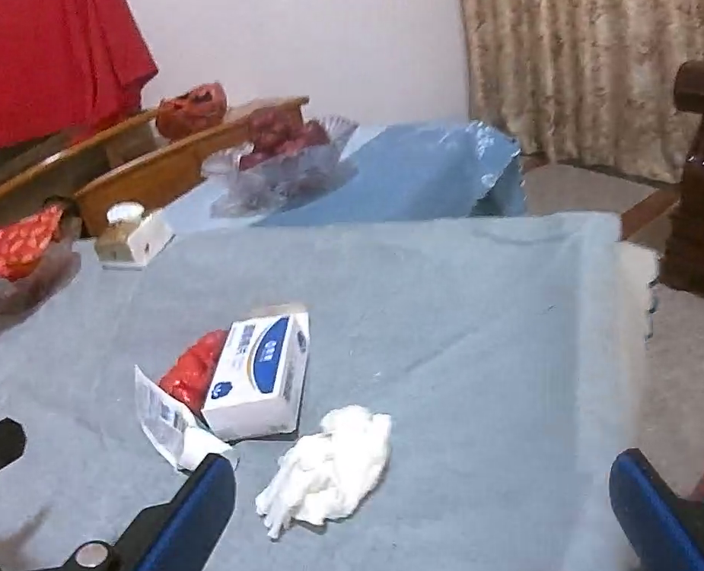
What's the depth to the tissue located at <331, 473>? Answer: 22.7 centimeters
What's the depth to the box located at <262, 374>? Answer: 30.1 centimeters
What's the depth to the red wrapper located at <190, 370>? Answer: 32.3 centimeters
